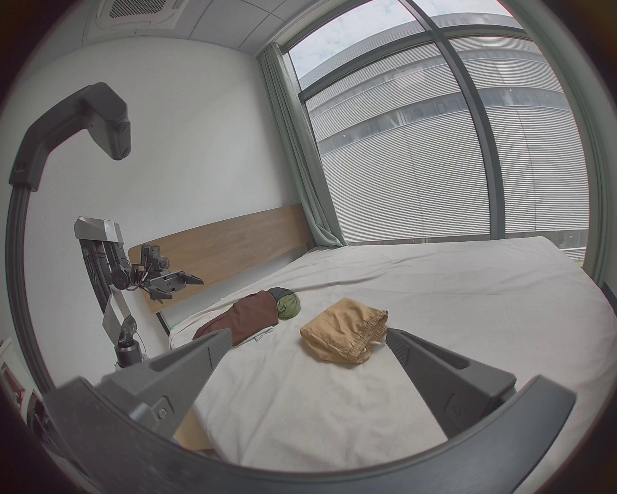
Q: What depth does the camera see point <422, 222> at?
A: ~112.6 centimetres
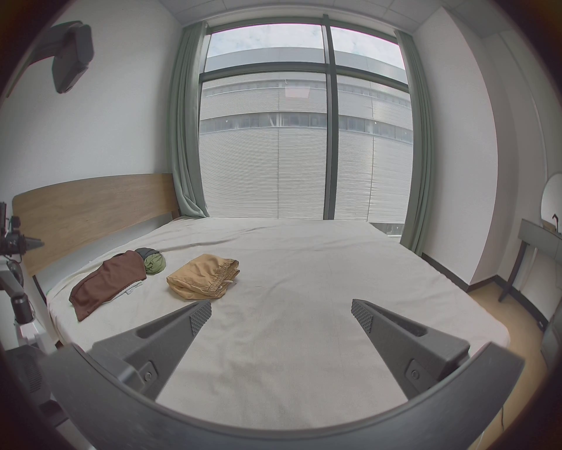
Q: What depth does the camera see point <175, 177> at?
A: ~129.2 centimetres
